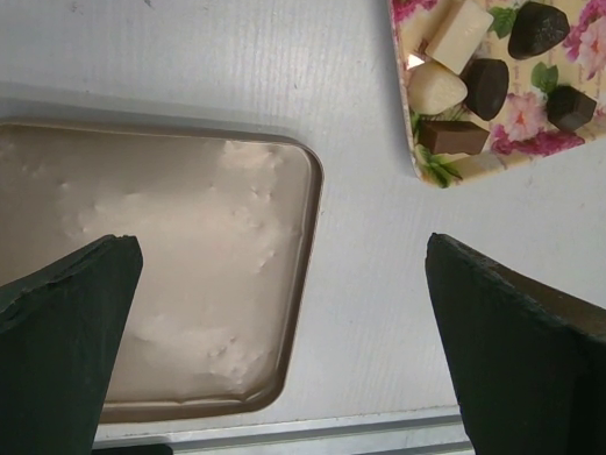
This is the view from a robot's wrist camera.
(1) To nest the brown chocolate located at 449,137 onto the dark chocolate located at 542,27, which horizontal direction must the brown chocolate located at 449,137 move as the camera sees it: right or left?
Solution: right
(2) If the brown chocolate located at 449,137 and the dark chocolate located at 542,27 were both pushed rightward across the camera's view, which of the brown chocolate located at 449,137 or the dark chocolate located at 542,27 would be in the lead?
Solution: the dark chocolate
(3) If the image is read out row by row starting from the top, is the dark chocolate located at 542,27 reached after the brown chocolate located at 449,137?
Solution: no
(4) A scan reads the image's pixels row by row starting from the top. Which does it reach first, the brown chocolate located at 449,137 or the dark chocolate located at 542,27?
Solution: the dark chocolate
